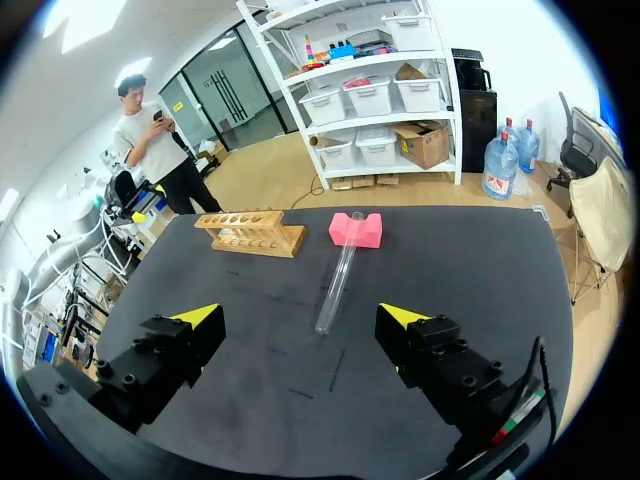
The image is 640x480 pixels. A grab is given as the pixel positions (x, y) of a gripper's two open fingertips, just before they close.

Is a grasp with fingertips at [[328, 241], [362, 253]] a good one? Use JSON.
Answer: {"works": true}

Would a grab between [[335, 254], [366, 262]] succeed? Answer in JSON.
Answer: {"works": true}

